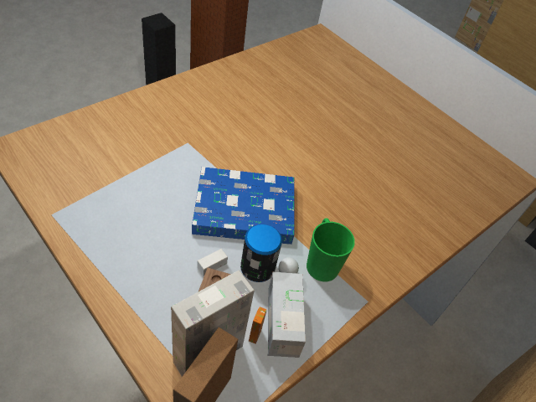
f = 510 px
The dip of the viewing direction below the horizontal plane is 49 deg.
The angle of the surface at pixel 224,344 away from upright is 90 deg.
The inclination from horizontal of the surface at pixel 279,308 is 0 deg.
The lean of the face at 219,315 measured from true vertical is 1 deg.
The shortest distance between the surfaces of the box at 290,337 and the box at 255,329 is 0.012 metres.
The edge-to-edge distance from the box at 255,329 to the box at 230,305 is 0.015 metres.
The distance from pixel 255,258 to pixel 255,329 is 0.139 metres.
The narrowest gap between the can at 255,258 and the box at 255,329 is 0.099 metres.
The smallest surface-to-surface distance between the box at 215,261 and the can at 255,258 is 0.029 metres.
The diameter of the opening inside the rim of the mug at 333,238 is 0.081 metres.
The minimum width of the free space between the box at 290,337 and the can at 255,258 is 0.018 metres.
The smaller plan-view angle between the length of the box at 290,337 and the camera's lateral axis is 90 deg.
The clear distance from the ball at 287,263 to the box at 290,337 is 0.022 metres.
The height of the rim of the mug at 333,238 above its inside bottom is 0.104 metres.
